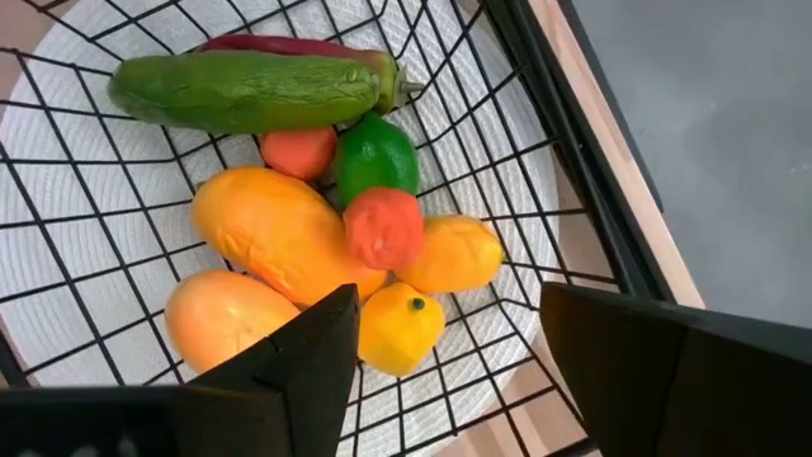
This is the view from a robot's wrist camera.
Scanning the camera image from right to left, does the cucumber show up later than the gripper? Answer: Yes.
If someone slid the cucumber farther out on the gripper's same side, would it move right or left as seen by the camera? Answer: Left.
